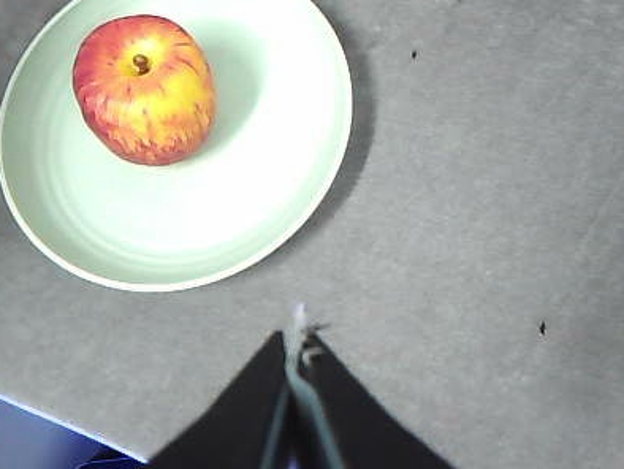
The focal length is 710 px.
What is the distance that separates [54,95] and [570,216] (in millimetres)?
293

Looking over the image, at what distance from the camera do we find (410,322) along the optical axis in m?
0.36

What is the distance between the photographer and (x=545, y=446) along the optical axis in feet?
1.10

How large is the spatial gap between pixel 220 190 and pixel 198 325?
74 millimetres

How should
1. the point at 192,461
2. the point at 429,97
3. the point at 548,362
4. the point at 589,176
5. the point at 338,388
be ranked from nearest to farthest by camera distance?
1. the point at 192,461
2. the point at 338,388
3. the point at 548,362
4. the point at 589,176
5. the point at 429,97

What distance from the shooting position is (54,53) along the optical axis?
0.41 metres

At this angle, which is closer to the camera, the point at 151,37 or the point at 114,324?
the point at 151,37

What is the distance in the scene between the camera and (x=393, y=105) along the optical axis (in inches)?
15.58

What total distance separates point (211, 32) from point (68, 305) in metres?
0.18

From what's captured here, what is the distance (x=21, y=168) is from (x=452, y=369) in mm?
253

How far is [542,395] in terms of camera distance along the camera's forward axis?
34.1 cm

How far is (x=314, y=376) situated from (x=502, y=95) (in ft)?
1.02

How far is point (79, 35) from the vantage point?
16.36 inches

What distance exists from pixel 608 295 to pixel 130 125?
246 mm

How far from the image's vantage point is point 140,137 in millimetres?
350

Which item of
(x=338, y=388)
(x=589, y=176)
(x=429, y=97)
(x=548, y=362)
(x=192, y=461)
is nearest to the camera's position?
(x=192, y=461)

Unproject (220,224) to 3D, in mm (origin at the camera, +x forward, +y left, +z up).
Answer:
(382, 49, 6)

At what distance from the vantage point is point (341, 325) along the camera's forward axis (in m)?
0.36

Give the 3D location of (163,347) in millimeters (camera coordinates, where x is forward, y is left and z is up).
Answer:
(373, 77, -59)

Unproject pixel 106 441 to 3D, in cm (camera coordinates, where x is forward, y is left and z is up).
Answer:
(36.2, 10.4, -10.4)

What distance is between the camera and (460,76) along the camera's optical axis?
39.5 cm

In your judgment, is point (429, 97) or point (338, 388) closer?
point (338, 388)

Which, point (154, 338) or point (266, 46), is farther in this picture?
point (266, 46)
